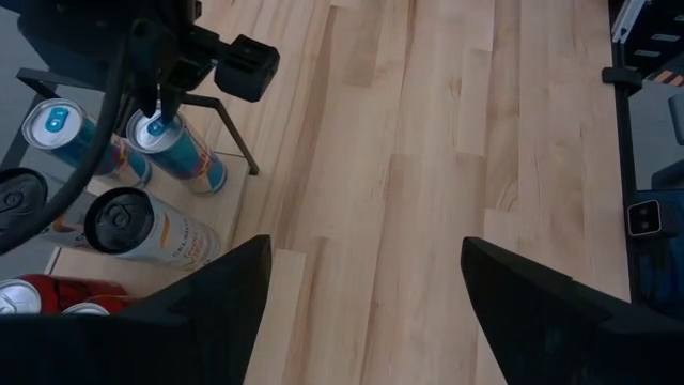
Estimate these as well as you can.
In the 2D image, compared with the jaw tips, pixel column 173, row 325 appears lower.
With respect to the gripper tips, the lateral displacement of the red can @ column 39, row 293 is 10.3 inches to the left.
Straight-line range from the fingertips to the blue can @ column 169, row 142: 10.7 inches.
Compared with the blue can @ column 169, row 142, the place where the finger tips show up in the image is lower.
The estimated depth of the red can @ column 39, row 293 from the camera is 11.1 inches.
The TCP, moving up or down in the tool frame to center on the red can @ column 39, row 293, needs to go 4.6 inches down.
